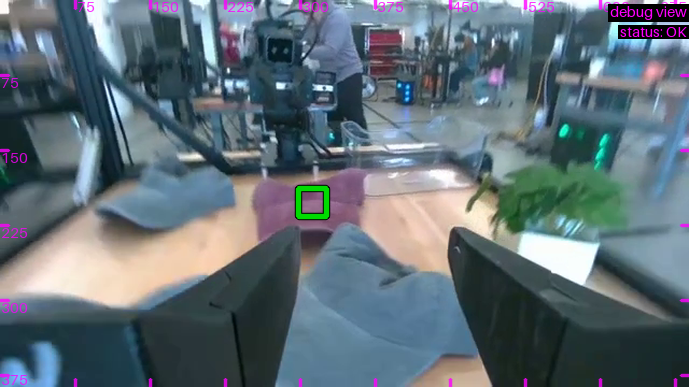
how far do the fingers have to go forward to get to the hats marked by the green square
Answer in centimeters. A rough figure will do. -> 36 cm.
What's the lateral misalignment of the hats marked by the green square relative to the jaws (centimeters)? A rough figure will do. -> Left by 5 cm.
